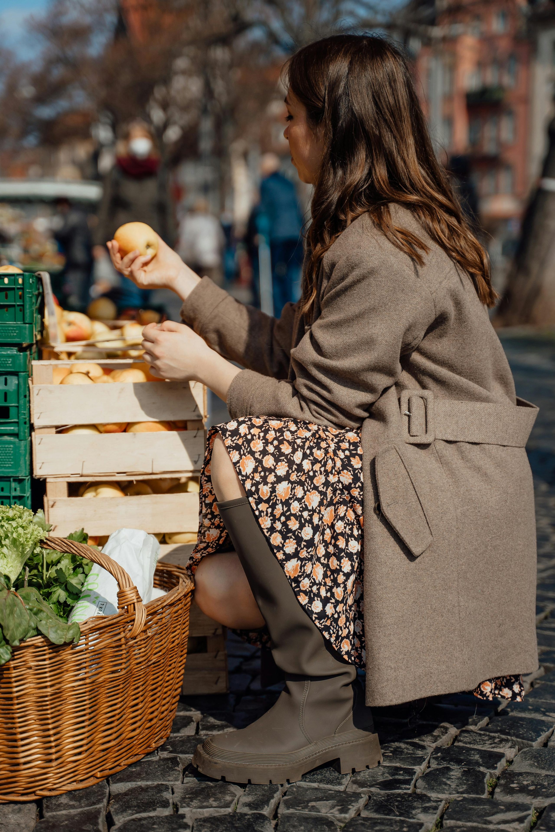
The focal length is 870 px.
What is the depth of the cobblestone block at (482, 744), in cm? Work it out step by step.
Edges: (459, 734), (518, 752)
Real span ≈ 15.8 cm
Span in the image = √((518 - 459)² + (752 - 734)²) = 62 px
Depth = focal length × real span / span in the image = 870 × 15.8 / 62 = 221.7 cm
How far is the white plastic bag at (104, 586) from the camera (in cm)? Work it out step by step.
Edges: (81, 593), (166, 593)
Real span ≈ 21.4 cm
Span in the image = 166 - 81 = 85 px
Depth = focal length × real span / span in the image = 870 × 21.4 / 85 = 219.0 cm
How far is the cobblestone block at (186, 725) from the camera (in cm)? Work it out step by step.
Edges: (173, 719), (200, 719)
Real span ≈ 7.3 cm
Span in the image = 200 - 173 = 27 px
Depth = focal length × real span / span in the image = 870 × 7.3 / 27 = 235.2 cm
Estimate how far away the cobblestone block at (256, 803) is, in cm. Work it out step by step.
Edges: (238, 801), (279, 801)
Real span ≈ 9.5 cm
Span in the image = 279 - 238 = 41 px
Depth = focal length × real span / span in the image = 870 × 9.5 / 41 = 201.6 cm
